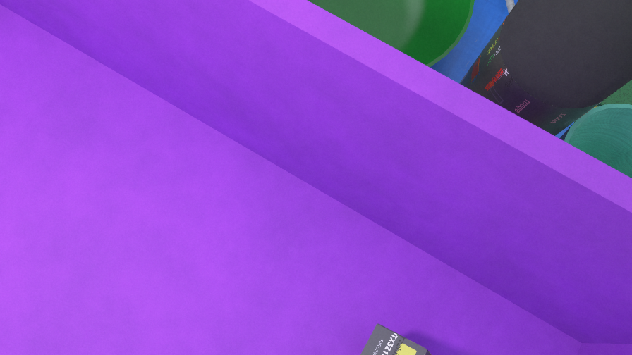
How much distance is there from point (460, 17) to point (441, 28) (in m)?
0.018

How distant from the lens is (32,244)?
416 mm

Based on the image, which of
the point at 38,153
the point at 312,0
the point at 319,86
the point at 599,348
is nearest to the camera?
the point at 319,86

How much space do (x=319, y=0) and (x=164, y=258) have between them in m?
0.261

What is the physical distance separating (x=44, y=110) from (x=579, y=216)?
401mm

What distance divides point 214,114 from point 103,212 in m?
0.116

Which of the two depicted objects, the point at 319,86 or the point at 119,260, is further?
the point at 119,260

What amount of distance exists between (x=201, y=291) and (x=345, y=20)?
0.264 meters

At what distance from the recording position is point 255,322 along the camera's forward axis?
16.16 inches

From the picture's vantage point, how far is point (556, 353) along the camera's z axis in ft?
1.374

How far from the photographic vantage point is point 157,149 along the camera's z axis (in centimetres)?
44.3

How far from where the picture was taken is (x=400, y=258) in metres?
0.431

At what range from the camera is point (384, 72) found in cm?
23.4

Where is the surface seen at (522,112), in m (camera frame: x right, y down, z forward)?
(0.125, -0.040, 0.333)

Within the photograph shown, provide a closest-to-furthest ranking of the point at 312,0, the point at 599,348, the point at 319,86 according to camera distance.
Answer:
the point at 319,86 < the point at 599,348 < the point at 312,0

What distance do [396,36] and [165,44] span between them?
224 mm

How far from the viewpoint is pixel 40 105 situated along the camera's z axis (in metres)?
0.447

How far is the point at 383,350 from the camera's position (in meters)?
0.368

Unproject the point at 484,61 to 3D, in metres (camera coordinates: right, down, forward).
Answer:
(0.107, -0.074, 0.348)

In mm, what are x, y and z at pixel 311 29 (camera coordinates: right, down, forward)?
(-2, -64, 238)

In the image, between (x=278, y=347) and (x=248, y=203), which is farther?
(x=248, y=203)

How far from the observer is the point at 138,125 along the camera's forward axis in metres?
0.448
